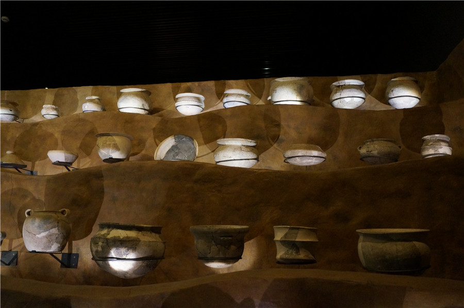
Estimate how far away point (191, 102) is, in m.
3.523
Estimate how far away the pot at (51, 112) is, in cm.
409.8
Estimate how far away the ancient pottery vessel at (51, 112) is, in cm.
409.8
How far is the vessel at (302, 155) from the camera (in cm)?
299.1
